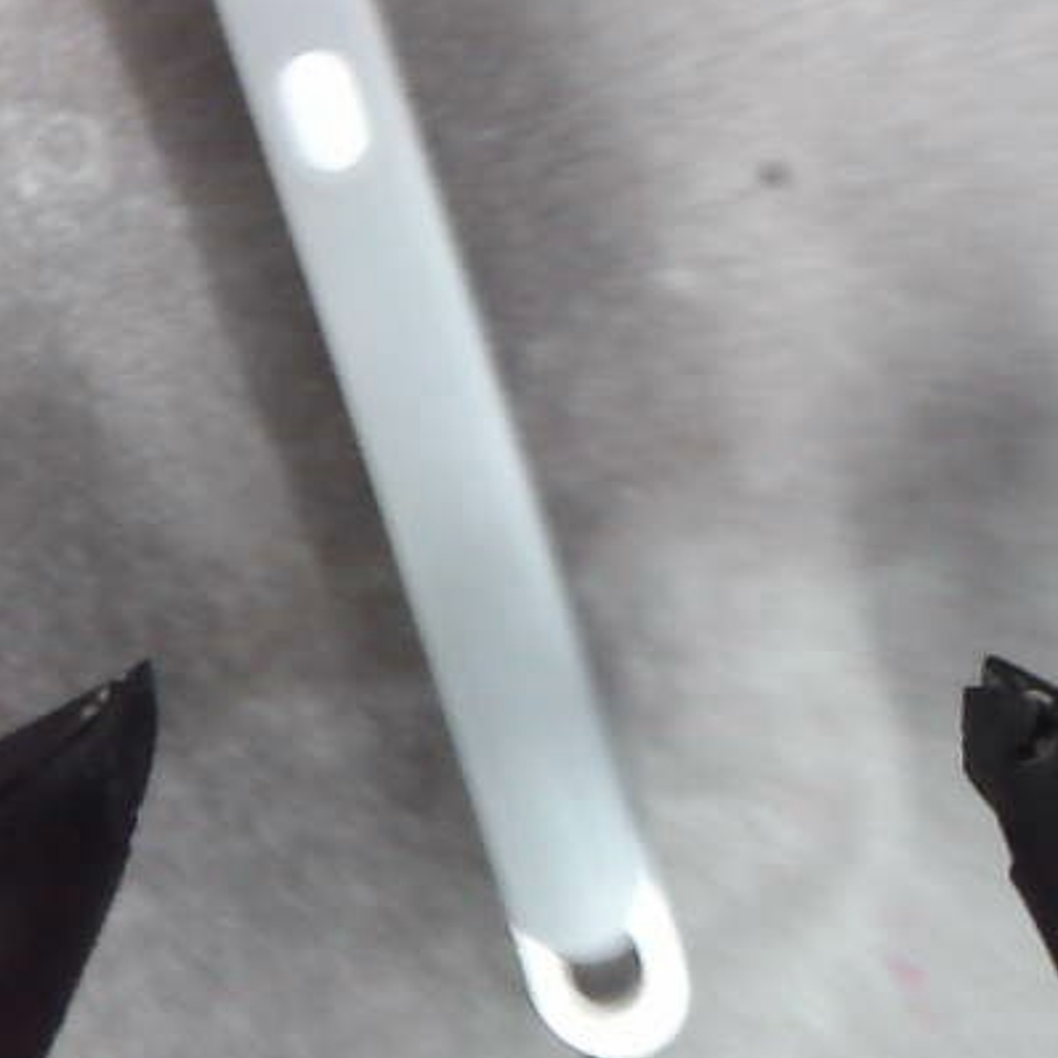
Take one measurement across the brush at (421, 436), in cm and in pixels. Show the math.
True size: about 2.0 cm
Edge pixels: (362, 456), (509, 409)
Size in pixels = sqrt((509 - 362)^2 + (456 - 409)^2) = 154 px
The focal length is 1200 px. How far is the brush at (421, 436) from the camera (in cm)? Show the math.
Distance from the camera = focal length * true size / size in pixels = 1200 * 2.0 / 154 = 15.6 cm
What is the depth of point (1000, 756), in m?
0.127
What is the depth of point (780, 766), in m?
0.166
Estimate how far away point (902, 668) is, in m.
0.168
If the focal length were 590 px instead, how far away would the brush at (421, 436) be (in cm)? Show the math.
Distance from the camera = focal length * true size / size in pixels = 590 * 2.0 / 154 = 7.7 cm
